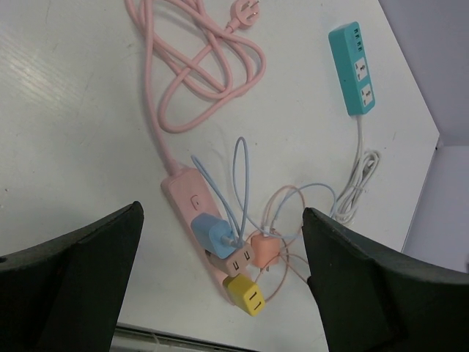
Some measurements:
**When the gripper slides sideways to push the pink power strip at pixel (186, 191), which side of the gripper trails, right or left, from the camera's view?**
Right.

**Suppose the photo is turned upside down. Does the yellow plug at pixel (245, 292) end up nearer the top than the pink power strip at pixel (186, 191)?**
Yes.

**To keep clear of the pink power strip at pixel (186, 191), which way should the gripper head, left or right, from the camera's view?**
Right.

